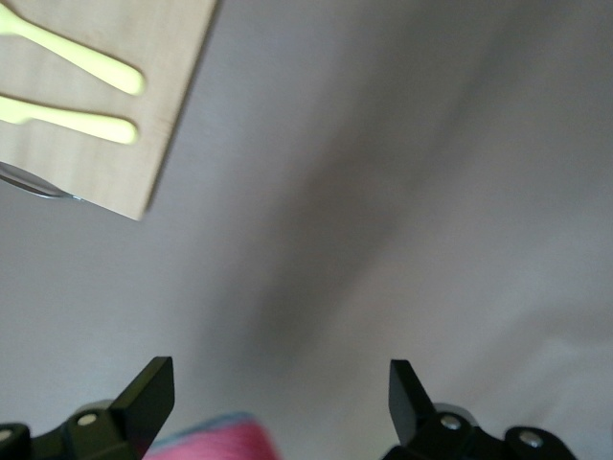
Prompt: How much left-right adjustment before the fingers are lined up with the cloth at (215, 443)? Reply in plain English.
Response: Measured left/right from the fingertips, the cloth at (215, 443) sits 3.7cm to the left.

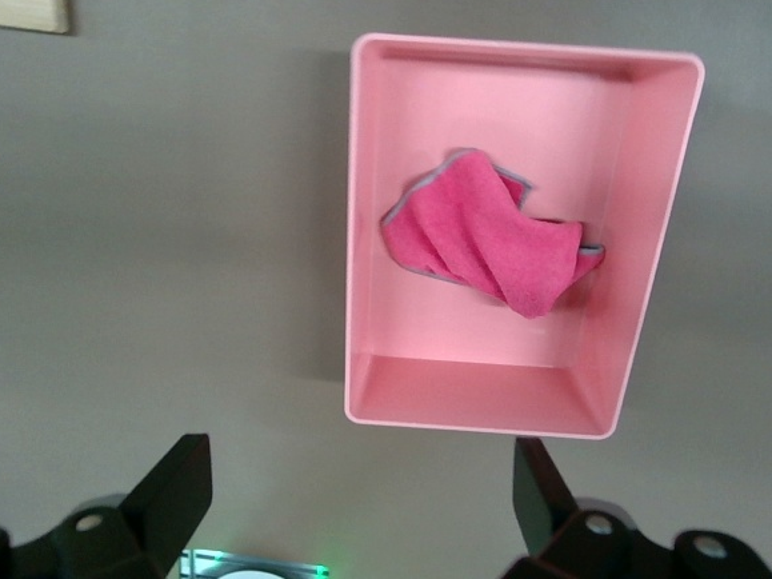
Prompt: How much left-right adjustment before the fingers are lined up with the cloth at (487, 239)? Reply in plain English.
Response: Measured left/right from the fingertips, the cloth at (487, 239) sits 9.0cm to the right.

